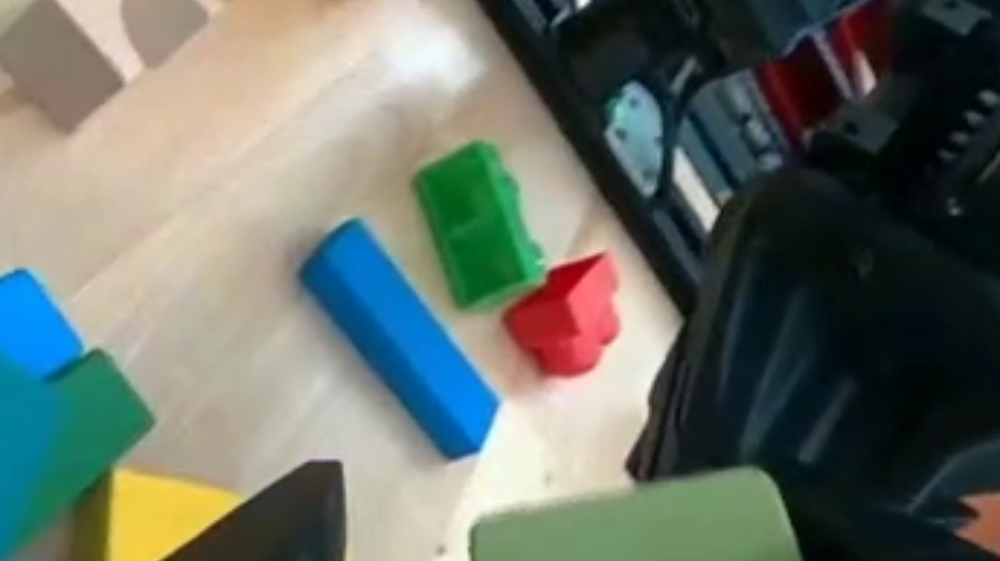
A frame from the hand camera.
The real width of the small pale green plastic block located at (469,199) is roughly 3.6 cm.
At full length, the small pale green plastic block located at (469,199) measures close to 6.4 cm.
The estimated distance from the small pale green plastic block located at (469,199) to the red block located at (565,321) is 6.6 cm.
